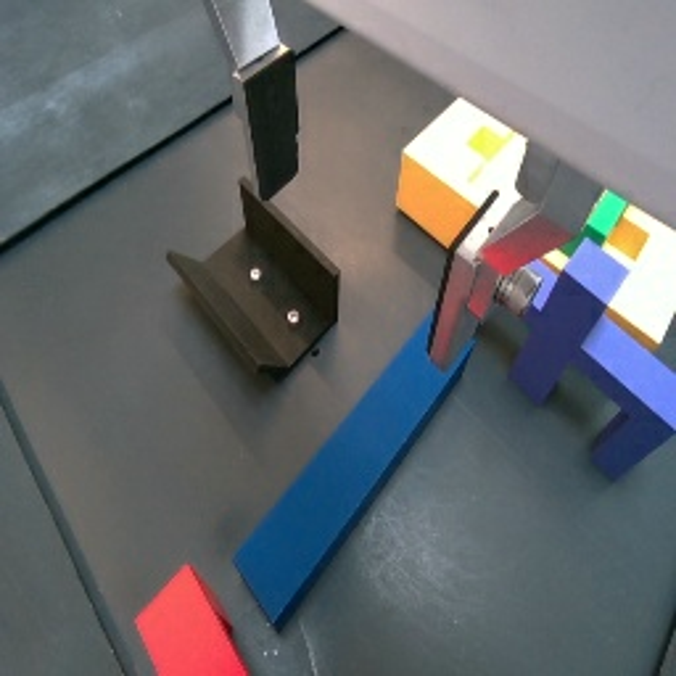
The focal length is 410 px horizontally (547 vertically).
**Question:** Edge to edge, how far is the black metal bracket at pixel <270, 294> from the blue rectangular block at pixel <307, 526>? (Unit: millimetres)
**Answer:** 63 mm

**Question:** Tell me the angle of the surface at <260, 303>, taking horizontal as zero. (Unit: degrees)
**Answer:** 1°

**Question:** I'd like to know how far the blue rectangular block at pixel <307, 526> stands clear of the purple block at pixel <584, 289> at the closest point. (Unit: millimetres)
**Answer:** 38 mm

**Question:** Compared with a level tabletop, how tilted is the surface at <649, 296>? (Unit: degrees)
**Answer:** 2°

